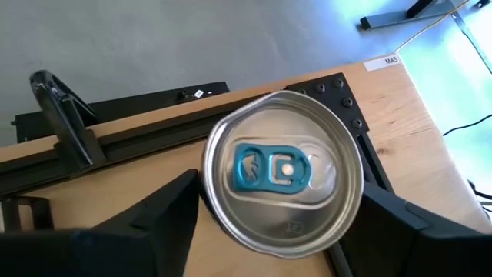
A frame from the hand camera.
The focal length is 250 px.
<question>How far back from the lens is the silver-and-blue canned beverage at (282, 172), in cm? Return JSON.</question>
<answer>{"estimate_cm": 8.2}</answer>
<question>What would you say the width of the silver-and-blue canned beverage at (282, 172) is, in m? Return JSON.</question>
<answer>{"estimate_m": 0.053}</answer>
